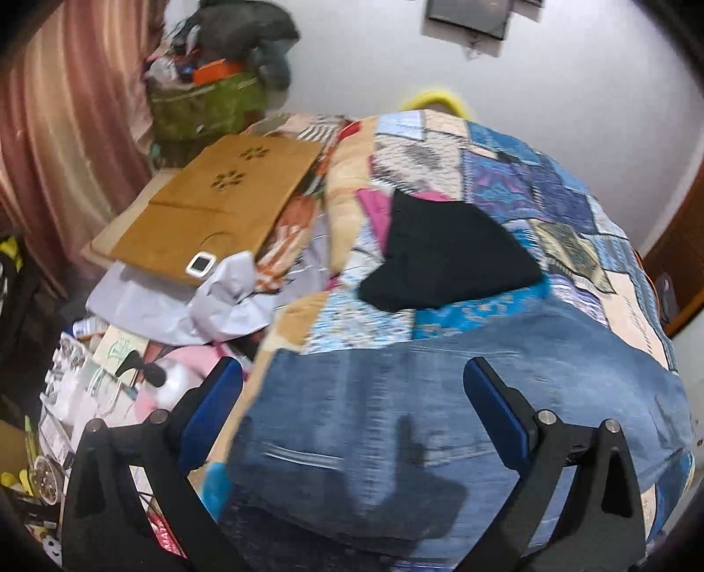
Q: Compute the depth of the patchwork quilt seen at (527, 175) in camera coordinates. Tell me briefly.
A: About 58.1 centimetres.
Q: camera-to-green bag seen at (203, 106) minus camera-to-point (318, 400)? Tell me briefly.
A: 75.8 centimetres behind.
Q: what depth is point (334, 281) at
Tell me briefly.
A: Approximately 38.8 centimetres.
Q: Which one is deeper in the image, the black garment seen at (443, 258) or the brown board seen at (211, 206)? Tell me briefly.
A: Farther: the brown board
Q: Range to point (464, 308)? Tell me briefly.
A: About 31.6 centimetres from the camera.
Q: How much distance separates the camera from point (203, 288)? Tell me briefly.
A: That's 32.5 centimetres.
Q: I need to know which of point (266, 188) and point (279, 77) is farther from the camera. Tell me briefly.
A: Point (279, 77), by depth.
